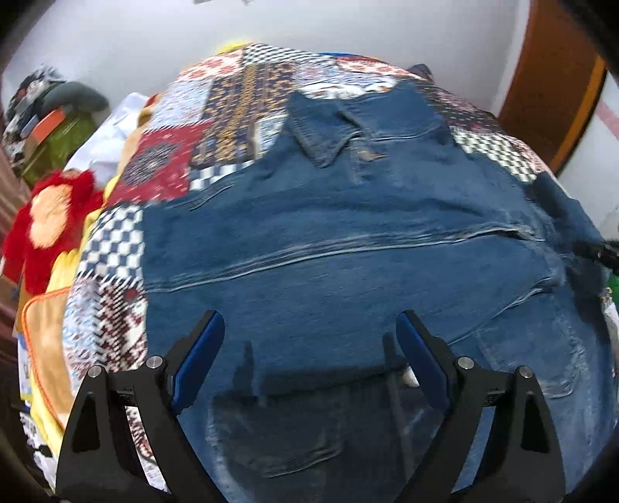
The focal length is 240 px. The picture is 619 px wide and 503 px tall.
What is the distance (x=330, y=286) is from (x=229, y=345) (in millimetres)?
96

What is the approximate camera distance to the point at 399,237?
0.634 feet

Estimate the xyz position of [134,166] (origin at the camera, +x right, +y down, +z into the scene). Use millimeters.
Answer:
(-294, -139, 301)

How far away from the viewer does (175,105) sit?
14.49 inches

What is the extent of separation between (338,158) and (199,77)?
18.30 inches

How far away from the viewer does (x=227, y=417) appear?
147 mm

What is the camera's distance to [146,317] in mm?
193

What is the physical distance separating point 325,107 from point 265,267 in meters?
0.19

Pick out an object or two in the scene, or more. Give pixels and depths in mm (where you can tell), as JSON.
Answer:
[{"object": "blue denim jacket", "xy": [329, 231], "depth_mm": 199}, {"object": "wooden door", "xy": [553, 77]}, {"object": "red plush toy", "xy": [50, 224]}, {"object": "patchwork quilt", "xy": [231, 96], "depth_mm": 388}]

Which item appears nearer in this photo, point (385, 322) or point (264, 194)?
point (385, 322)

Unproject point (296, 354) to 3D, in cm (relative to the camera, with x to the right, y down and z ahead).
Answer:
(-1.0, 7.6, 16.2)

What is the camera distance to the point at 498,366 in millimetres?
117

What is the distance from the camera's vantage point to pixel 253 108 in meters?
0.34

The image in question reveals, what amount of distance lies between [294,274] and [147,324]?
15.9 cm

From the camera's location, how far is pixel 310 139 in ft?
0.74

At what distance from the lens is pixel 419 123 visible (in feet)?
0.77

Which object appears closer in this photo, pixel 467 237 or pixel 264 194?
pixel 467 237

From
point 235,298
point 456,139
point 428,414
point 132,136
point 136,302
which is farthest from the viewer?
point 132,136
